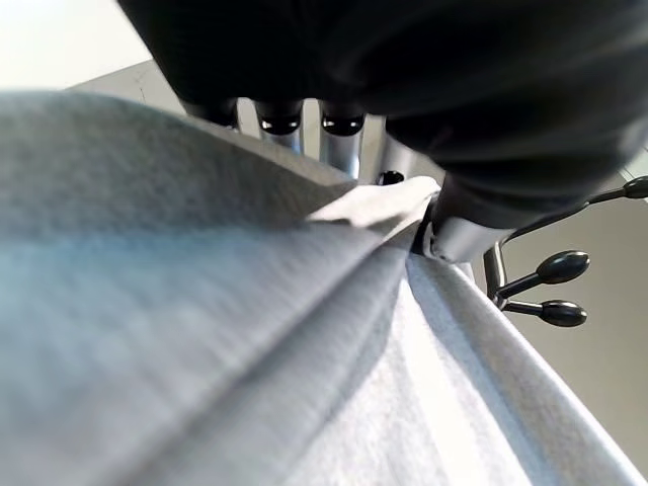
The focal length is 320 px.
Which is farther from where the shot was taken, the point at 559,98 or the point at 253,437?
the point at 253,437

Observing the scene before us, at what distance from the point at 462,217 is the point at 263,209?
0.166ft

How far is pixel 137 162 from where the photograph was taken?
8.2 cm

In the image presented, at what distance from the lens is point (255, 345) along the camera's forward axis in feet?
0.24

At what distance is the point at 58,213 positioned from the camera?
0.08m

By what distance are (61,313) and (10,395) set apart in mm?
17

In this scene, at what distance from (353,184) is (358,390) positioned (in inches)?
2.16

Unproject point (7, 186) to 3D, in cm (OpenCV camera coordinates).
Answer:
(-7.5, -1.7, 7.3)

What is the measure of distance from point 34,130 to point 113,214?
0.084 ft

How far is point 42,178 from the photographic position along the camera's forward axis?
76 mm

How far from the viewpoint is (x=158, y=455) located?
62 millimetres

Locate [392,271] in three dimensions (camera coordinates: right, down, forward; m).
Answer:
(0.017, 0.003, 0.085)

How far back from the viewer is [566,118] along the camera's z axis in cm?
4.2

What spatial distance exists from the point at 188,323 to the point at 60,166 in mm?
50

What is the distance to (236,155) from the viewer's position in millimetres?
86

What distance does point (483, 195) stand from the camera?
0.06 meters

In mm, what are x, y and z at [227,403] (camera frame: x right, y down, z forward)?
(-22, 30, 68)

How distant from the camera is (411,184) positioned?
0.09 meters

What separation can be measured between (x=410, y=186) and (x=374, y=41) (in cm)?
5.3

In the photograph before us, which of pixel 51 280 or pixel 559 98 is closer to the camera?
pixel 559 98

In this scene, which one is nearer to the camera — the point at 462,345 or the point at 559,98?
the point at 559,98
